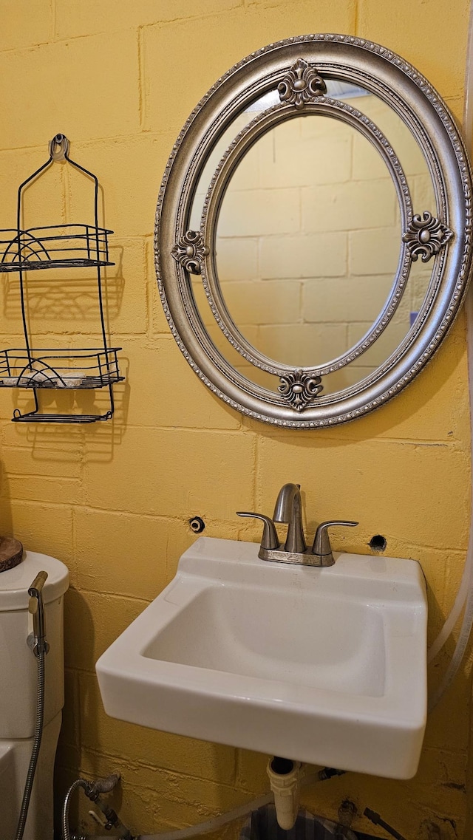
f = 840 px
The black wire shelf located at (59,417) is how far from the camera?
182.6 cm
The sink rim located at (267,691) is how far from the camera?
130.2 cm
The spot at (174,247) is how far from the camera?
172.1 cm
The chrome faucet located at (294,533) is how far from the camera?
166.0 cm
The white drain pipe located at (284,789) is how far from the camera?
141.4 cm
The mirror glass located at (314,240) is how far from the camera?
164.1 cm
